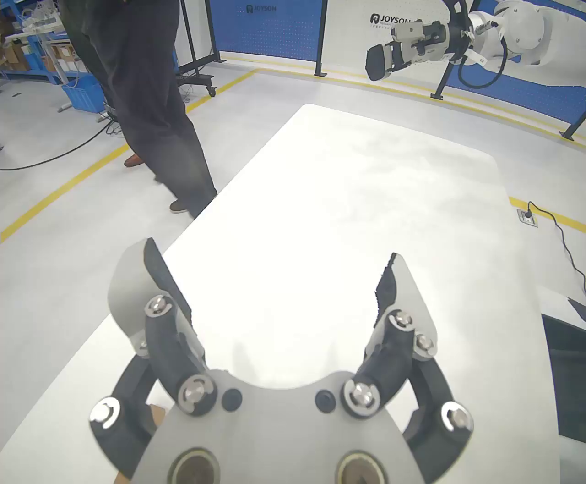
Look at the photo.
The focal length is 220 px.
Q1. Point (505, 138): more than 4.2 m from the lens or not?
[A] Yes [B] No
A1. [B] No

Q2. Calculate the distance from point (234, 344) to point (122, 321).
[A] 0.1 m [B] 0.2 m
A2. [B] 0.2 m

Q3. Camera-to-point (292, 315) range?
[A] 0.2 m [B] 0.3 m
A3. [B] 0.3 m

